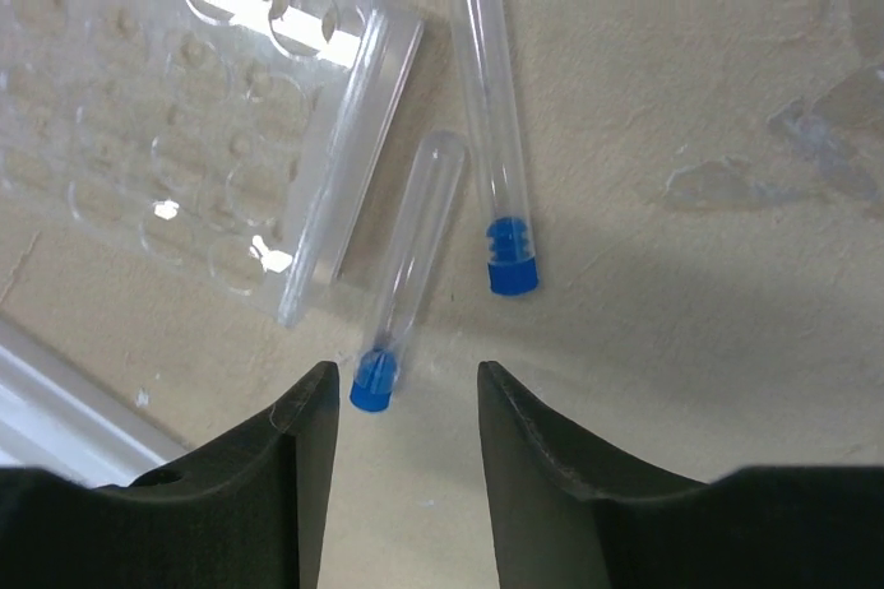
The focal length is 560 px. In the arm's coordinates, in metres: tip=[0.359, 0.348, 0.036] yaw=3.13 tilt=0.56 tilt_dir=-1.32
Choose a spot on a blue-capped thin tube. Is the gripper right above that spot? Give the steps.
Blue-capped thin tube: at (442, 149)
Going straight down, the gripper lands at: (419, 340)
Offset right in the picture ≈ 0.006 m
Offset up in the picture ≈ 0.056 m
Picture right, in the arm's axes = (cos(yaw), sin(yaw)) = (cos(3.13), sin(3.13)) = (-1.000, 0.012)
Picture up, in the arm's axes = (-sin(yaw), cos(yaw)) = (-0.012, -1.000)
Move = offset right × picture right + offset up × picture up = 0.006 × (-1.000, 0.012) + 0.056 × (-0.012, -1.000) = (-0.007, -0.056) m
New position = tip + move = (0.359, 0.348) + (-0.007, -0.056) = (0.352, 0.292) m
Length of the move = √((-0.007)² + (-0.056)²) = 0.056 m
Lined up (within 0.02 m)? 0.056 ≥ 0.02, so no
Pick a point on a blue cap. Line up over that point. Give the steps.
Blue cap: at (374, 379)
Going straight down, the gripper lands at: (419, 340)
Offset right in the picture ≈ -0.012 m
Offset up in the picture ≈ -0.010 m
Picture right, in the arm's axes = (cos(yaw), sin(yaw)) = (cos(3.13), sin(3.13)) = (-1.000, 0.012)
Picture up, in the arm's axes = (-sin(yaw), cos(yaw)) = (-0.012, -1.000)
Move = offset right × picture right + offset up × picture up = -0.012 × (-1.000, 0.012) + (-0.010) × (-0.012, -1.000) = (0.012, 0.010) m
New position = tip + move = (0.359, 0.348) + (0.012, 0.010) = (0.371, 0.358) m
Length of the move = √(0.012² + 0.010²) = 0.016 m
Already lined up (within 0.02 m)? 0.016 < 0.02, so yes
